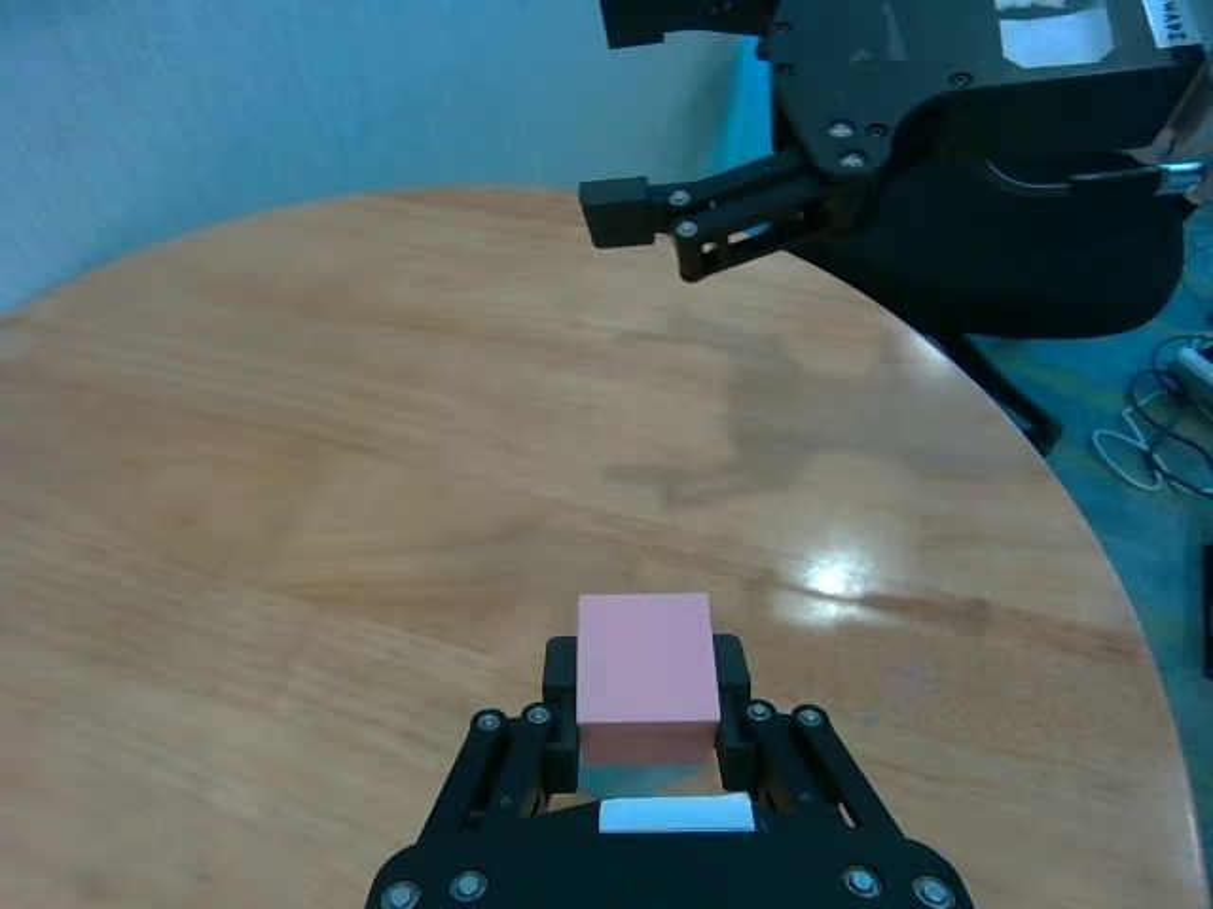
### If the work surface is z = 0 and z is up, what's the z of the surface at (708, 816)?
approximately 15.0 centimeters

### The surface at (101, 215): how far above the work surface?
approximately 1.9 centimeters

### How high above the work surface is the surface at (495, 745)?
approximately 12.0 centimeters

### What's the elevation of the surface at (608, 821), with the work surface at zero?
approximately 15.0 centimeters

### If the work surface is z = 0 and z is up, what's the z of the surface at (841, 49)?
approximately 18.1 centimeters

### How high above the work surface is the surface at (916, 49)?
approximately 18.3 centimeters

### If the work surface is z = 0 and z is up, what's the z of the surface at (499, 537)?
approximately 0.0 centimeters

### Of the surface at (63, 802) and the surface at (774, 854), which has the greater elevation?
the surface at (774, 854)

